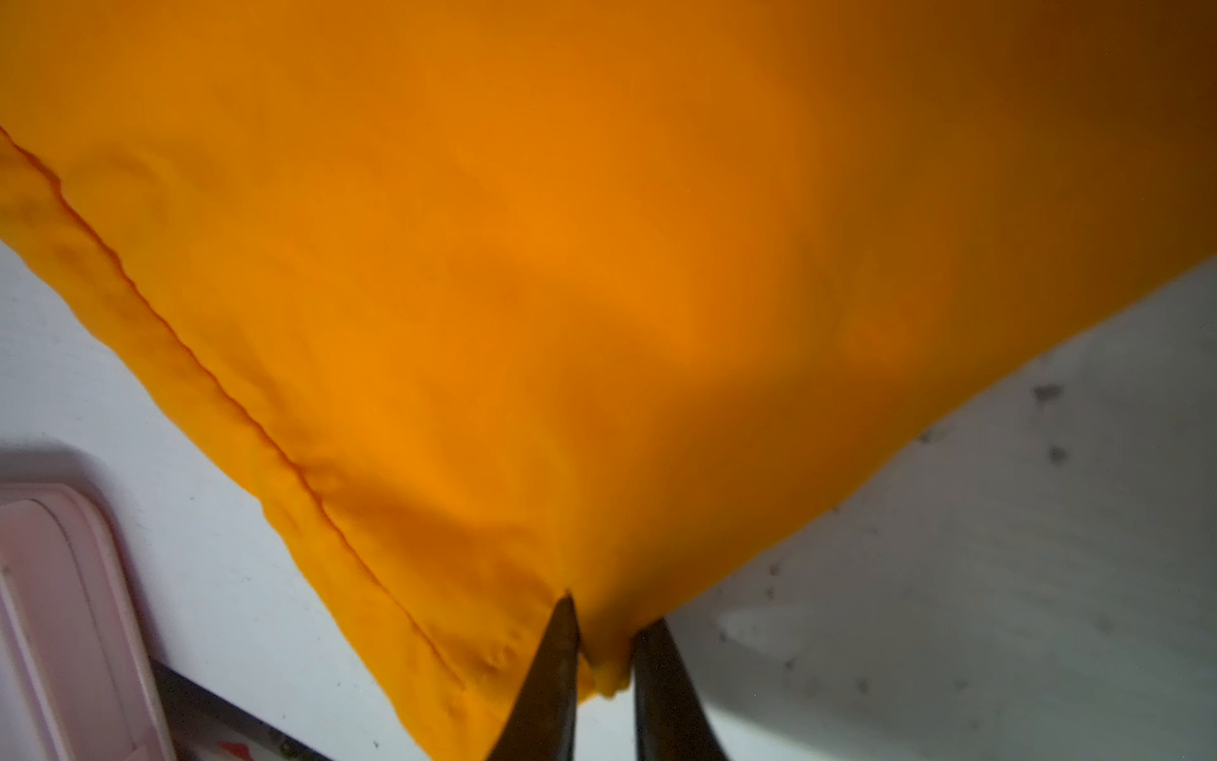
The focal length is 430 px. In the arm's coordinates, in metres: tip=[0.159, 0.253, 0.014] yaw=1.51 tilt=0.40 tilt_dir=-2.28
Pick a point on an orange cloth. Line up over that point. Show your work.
Orange cloth: at (547, 283)
Where the gripper would land: (601, 617)
Gap right in the image ≈ -0.009 m
Gap up in the image ≈ 0.068 m
Image right, in the arm's axes = (cos(yaw), sin(yaw)) = (cos(1.51), sin(1.51)) = (0.061, 0.998)
Image up, in the arm's axes = (-sin(yaw), cos(yaw)) = (-0.998, 0.061)
Move = gap right * image right + gap up * image up = -0.009 * (0.061, 0.998) + 0.068 * (-0.998, 0.061) = (-0.068, -0.005) m
Target = tip + move = (0.159, 0.253) + (-0.068, -0.005) = (0.091, 0.248) m
Distance to move = sqrt((-0.068)^2 + (-0.005)^2) = 0.068 m
Lined up to begin with (within 0.02 m)? 0.068 >= 0.02, so no
